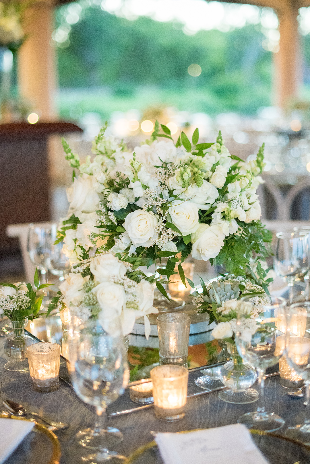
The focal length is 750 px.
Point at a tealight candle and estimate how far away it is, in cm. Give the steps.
Position in the image: (169, 391)
Edges: (169, 364), (170, 421)
Size in the image = sqrt((170 - 169)^2 + (421 - 364)^2) = 57 px
Physical size: about 7.7 cm
Depth = focal length * physical size / size in the image = 750 * 7.7 / 57 = 101.3 cm
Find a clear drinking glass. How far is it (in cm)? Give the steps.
Position in the image: (261, 358)
Edges: (260, 429), (263, 306)
Size in the image = sqrt((263 - 260)^2 + (429 - 306)^2) = 123 px
Physical size: about 16.8 cm
Depth = focal length * physical size / size in the image = 750 * 16.8 / 123 = 102.4 cm
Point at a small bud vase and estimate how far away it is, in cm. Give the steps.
Position in the image: (237, 379)
Edges: (231, 343), (242, 403)
Size in the image = sqrt((242 - 231)^2 + (403 - 343)^2) = 61 px
Physical size: about 8.9 cm
Depth = focal length * physical size / size in the image = 750 * 8.9 / 61 = 109.4 cm
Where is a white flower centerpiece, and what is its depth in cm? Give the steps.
Position in the image: (160, 212)
Edges: (58, 232), (255, 193)
Size in the image = sqrt((255 - 58)^2 + (232 - 193)^2) = 201 px
Physical size: about 31.3 cm
Depth = focal length * physical size / size in the image = 750 * 31.3 / 201 = 116.8 cm
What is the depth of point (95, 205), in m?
1.23
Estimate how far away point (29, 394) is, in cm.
109.6
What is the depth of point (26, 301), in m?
1.19
